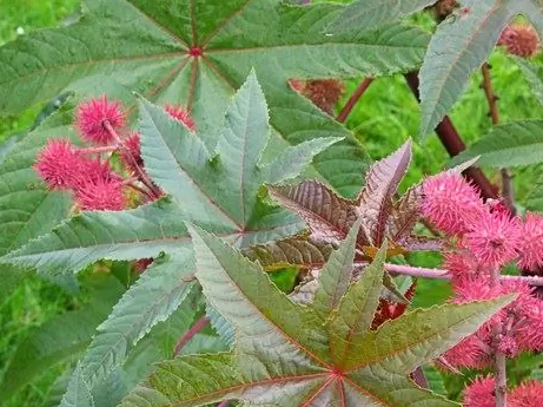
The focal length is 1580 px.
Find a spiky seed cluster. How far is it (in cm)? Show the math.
Pixel: (482, 269)
Edge pixels: (451, 172), (536, 352)
Apparent size = √((536 − 451)² + (352 − 172)²) = 199 px
Physical size ≈ 10.6 cm
Depth = focal length × physical size ÷ apparent size = 1580 × 10.6 ÷ 199 = 84.2 cm
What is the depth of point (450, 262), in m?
0.857
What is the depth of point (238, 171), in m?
0.905
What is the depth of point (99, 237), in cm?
88.1
